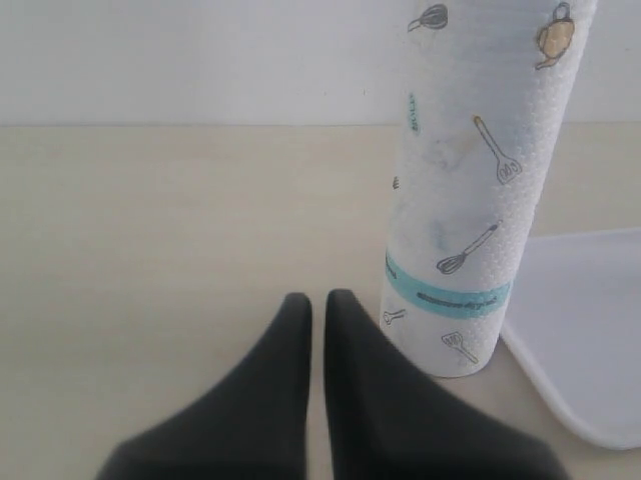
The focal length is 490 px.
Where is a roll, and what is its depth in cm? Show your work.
Pixel: (481, 190)
Opposite edges: (399, 153), (540, 195)
Apparent span = √((540 − 399)² + (195 − 153)²) = 147 px
True span ≈ 7.7 cm
Distance = focal length × true span / apparent span = 490 × 7.7 / 147 = 25.7 cm
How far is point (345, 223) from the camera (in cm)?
47.6
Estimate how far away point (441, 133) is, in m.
0.24
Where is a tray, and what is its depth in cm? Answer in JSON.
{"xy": [591, 330], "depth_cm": 36.2}
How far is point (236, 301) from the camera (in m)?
0.38
